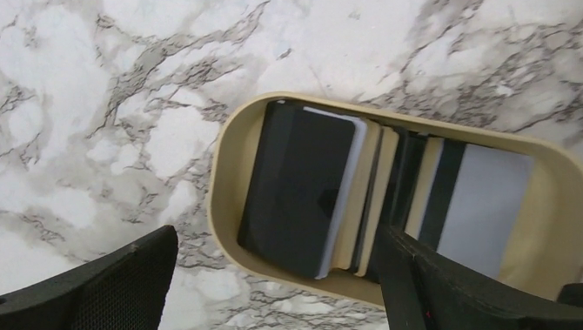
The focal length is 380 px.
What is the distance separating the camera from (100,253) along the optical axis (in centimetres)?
28.0

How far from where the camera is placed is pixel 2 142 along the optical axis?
0.950ft

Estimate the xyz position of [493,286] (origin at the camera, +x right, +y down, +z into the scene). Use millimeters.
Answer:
(46, 28, 84)

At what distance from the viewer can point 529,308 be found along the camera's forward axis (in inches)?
2.57

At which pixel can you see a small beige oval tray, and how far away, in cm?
(222, 191), 21.2 cm

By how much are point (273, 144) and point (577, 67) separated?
0.552ft

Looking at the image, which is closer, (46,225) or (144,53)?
(144,53)

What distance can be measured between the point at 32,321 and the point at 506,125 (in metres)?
0.229

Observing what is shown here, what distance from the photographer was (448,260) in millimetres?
103

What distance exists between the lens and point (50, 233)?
0.946 feet

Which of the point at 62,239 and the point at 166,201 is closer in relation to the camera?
the point at 166,201

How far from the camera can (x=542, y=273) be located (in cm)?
19.9

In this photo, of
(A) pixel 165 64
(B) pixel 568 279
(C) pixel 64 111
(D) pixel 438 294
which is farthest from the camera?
(C) pixel 64 111

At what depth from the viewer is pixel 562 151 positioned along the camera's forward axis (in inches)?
7.02

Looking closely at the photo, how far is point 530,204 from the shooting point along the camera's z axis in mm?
208

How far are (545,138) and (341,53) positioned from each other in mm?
124

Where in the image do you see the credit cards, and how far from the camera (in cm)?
[304, 195], 19.7 cm

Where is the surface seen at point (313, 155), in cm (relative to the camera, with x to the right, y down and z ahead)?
(1.1, -0.5, 19.5)

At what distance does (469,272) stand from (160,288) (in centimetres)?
9.8
